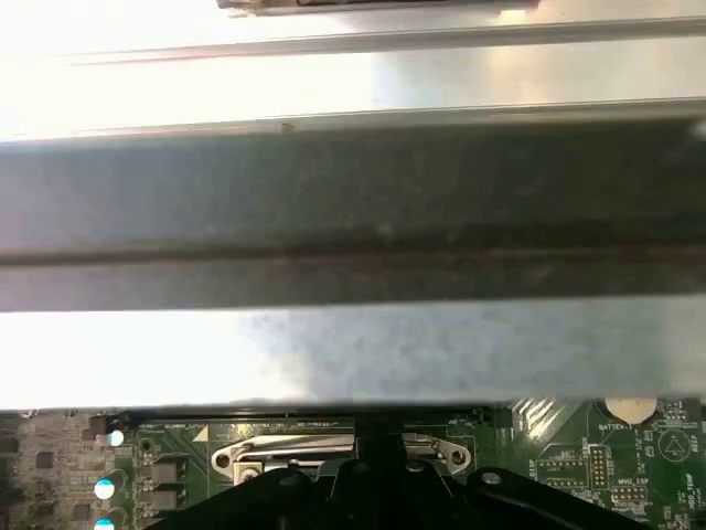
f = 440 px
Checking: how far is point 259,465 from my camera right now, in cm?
Close to 17.0 centimetres.
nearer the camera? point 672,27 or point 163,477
The nearer one is point 163,477.
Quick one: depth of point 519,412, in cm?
Looks like 17.2 centimetres.
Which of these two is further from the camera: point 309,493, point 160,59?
It would be point 160,59.
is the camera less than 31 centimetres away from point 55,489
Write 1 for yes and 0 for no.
1
